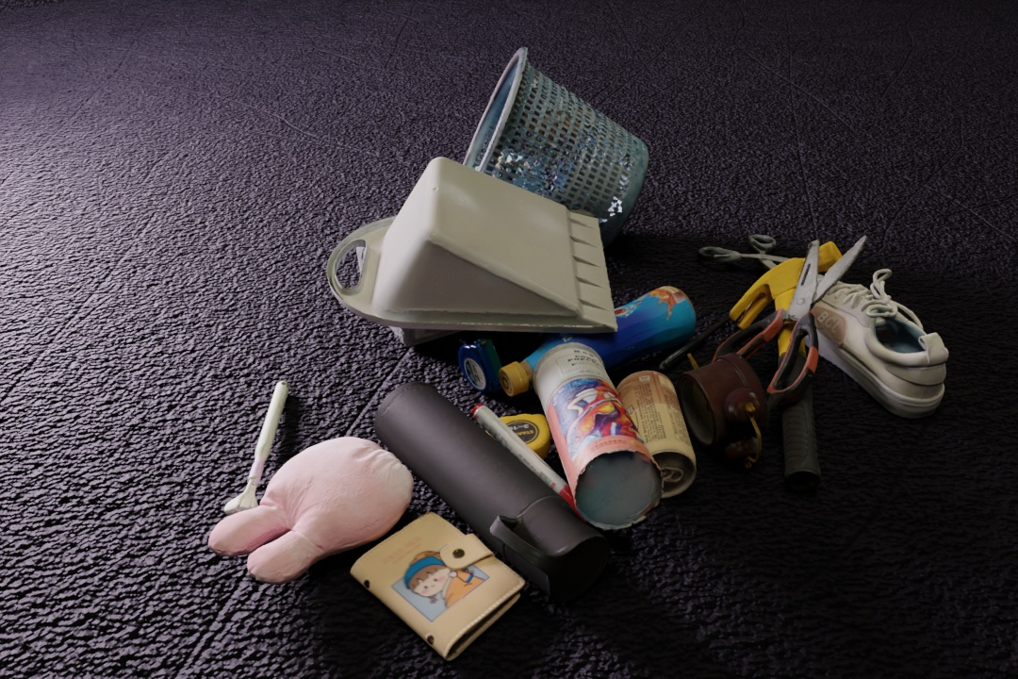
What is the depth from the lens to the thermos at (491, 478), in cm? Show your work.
Opposite edges: (386, 397), (592, 583)
Real size across the view: about 22.6 cm
Size in pixels = sqrt((592 - 386)^2 + (583 - 397)^2) = 278 px
Focal length: about 860 px
Distance = focal length * real size / size in pixels = 860 * 22.6 / 278 = 69.9 cm
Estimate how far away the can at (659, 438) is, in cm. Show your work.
Opposite edges: (638, 371), (687, 488)
Real size across the view: about 11.4 cm
Size in pixels = sqrt((687 - 638)^2 + (488 - 371)^2) = 127 px
Distance = focal length * real size / size in pixels = 860 * 11.4 / 127 = 77.2 cm
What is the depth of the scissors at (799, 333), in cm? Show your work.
Opposite edges: (830, 244), (768, 402)
Real size across the view: about 16.8 cm
Size in pixels = sqrt((830 - 768)^2 + (402 - 244)^2) = 170 px
Distance = focal length * real size / size in pixels = 860 * 16.8 / 170 = 85.0 cm
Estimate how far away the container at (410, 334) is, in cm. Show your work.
Opposite edges: (356, 248), (448, 335)
Real size across the view: about 14.1 cm
Size in pixels = sqrt((448 - 356)^2 + (335 - 248)^2) = 127 px
Distance = focal length * real size / size in pixels = 860 * 14.1 / 127 = 95.5 cm
